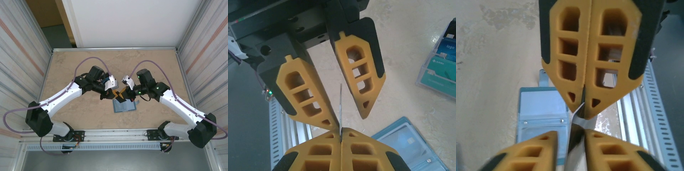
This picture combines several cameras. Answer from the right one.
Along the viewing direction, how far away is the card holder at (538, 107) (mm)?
294 millimeters.
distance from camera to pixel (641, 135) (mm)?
311 millimeters.
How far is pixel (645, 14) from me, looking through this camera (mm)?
51 millimeters.
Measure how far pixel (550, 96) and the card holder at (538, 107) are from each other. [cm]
3.5 centimeters.
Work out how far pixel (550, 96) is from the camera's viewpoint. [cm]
30.9 centimeters.
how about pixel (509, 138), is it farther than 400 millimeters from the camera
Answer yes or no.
No.
